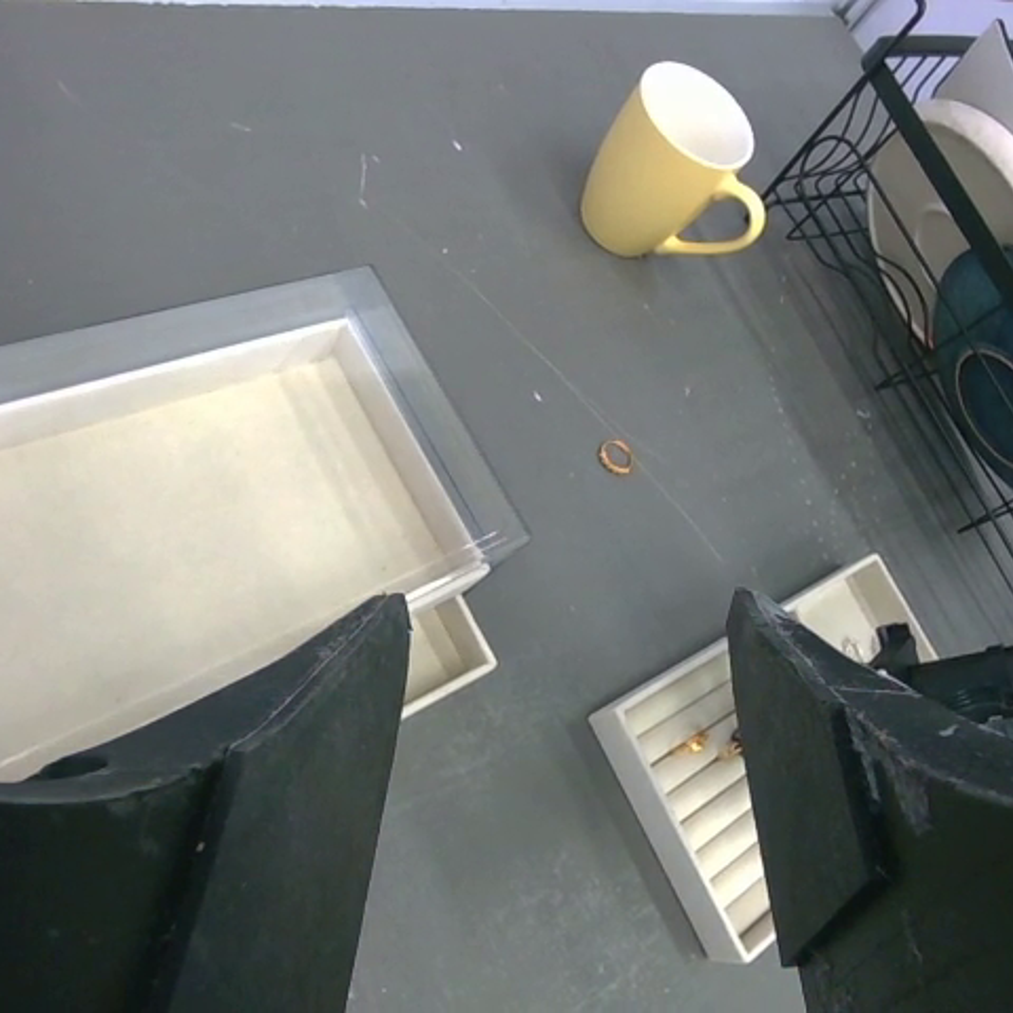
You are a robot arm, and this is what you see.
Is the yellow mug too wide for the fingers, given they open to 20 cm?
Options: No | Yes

No

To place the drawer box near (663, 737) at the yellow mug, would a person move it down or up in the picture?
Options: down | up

up

